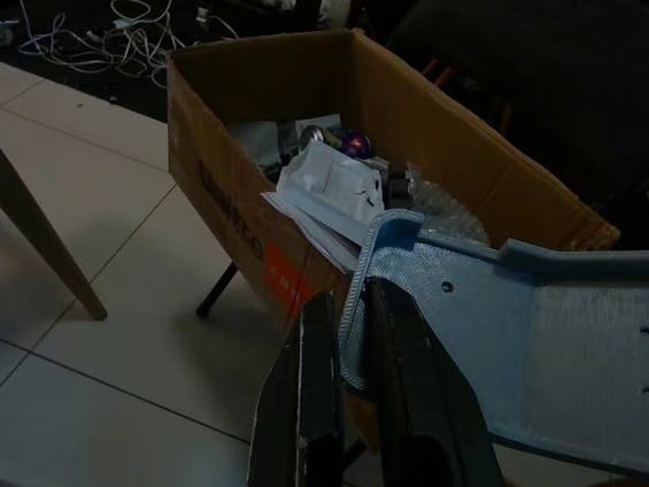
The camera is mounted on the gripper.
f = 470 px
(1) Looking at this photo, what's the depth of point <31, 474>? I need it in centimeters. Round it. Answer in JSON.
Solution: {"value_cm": 76}
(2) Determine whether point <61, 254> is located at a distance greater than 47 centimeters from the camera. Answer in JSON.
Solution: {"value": true}
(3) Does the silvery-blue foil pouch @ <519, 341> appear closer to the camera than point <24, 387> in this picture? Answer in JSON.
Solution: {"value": true}
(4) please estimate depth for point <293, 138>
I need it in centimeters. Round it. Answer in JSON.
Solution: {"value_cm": 77}
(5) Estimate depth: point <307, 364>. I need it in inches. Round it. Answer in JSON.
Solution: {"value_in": 3}
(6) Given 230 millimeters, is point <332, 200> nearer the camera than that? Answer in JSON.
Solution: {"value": false}
